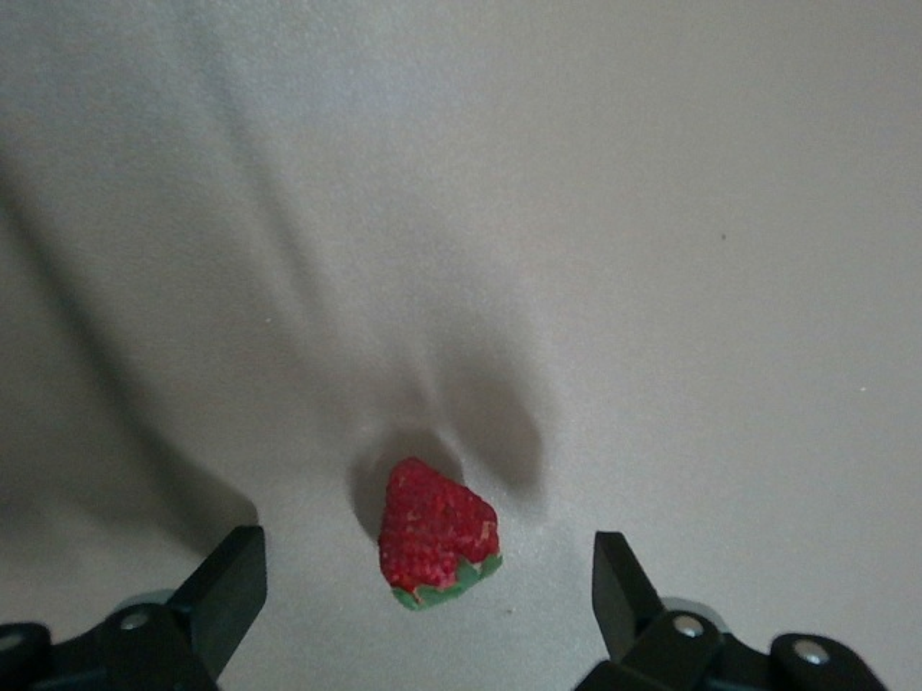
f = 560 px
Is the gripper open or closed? The gripper is open.
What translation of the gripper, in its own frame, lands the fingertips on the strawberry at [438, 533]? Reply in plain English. I can touch the strawberry at [438, 533] with my fingertips by moving 4 mm right, 22 mm up and 30 mm back.
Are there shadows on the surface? Yes, there are shadows on the surface.
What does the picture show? A red strawberry with green leaves lies on a plain pale grey surface, with two black gripper fingers at the bottom edge.
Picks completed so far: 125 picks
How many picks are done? 125 picks
